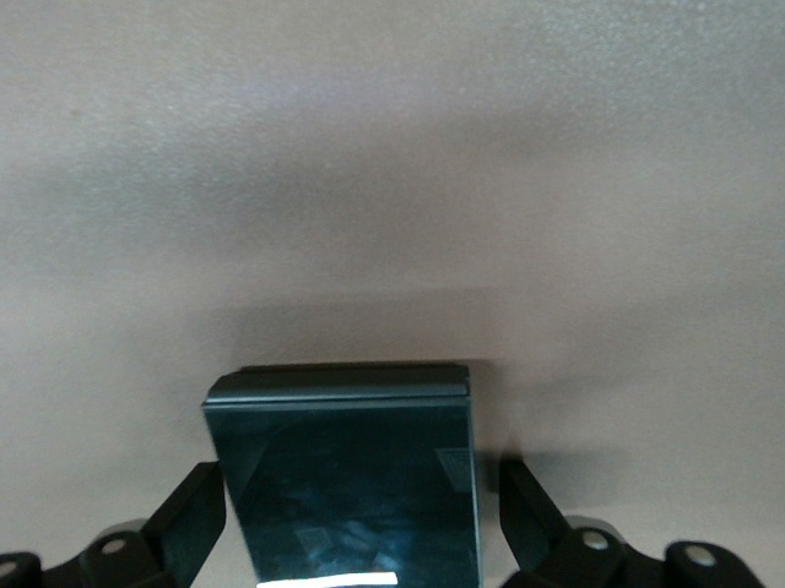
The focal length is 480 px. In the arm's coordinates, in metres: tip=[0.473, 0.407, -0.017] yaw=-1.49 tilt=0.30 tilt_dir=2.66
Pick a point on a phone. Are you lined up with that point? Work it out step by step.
Phone: at (351, 478)
Where the gripper would land: (364, 468)
Offset right in the picture ≈ 0.004 m
Offset up in the picture ≈ 0.022 m, ignoring height (the point only appears below the landing spot because of the viewpoint)
Picture right, in the arm's axes = (cos(yaw), sin(yaw)) = (cos(-1.49), sin(-1.49)) = (0.081, -0.997)
Picture up, in the arm's axes = (-sin(yaw), cos(yaw)) = (0.997, 0.081)
Move = offset right · picture right + offset up · picture up = 0.004 · (0.081, -0.997) + 0.022 · (0.997, 0.081) = (0.022, -0.002) m
Goal = tip + move = (0.473, 0.407) + (0.022, -0.002) = (0.495, 0.405) m
Length of the move = √(0.022² + (-0.002)²) = 0.022 m
Lined up (within 0.02 m)? 0.022 ≥ 0.02, so no
